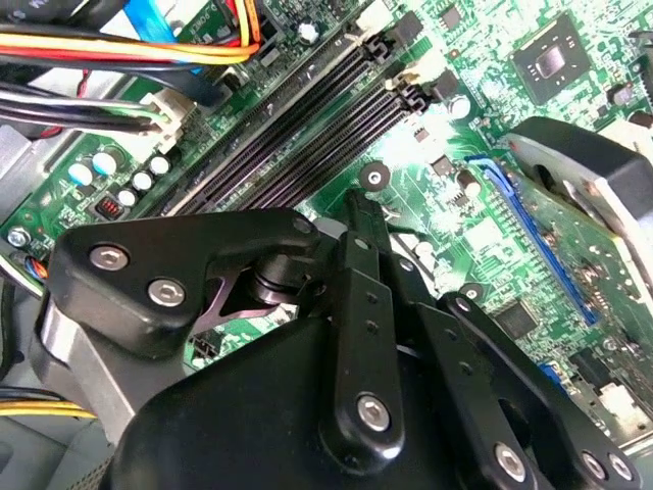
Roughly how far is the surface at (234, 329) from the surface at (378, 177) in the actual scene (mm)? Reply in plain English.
The distance separating the surface at (234, 329) and the surface at (378, 177) is roughly 96 millimetres.

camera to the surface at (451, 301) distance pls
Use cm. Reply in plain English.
The depth of the surface at (451, 301) is 11.9 centimetres.

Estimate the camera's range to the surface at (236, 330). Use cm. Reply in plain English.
The distance between the lens and the surface at (236, 330) is 18.7 centimetres.

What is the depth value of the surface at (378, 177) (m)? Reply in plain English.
From the lens, the surface at (378, 177) is about 0.156 metres away.

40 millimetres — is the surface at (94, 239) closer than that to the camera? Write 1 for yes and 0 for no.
0

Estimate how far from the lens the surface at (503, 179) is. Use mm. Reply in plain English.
The camera sees the surface at (503, 179) at a depth of 142 millimetres.

